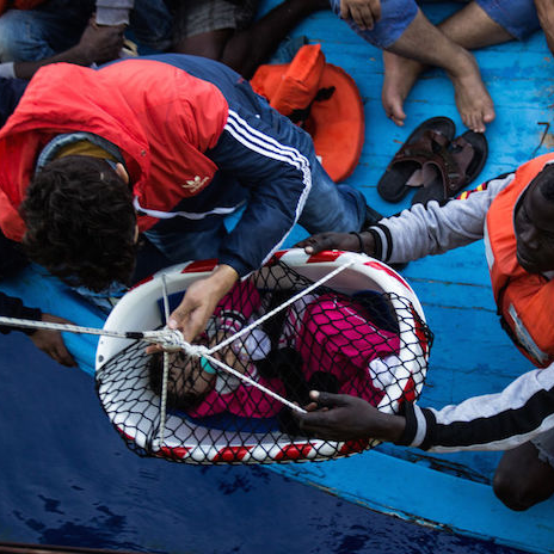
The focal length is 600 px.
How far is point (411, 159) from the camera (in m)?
2.26
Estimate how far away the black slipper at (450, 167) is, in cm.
218.4
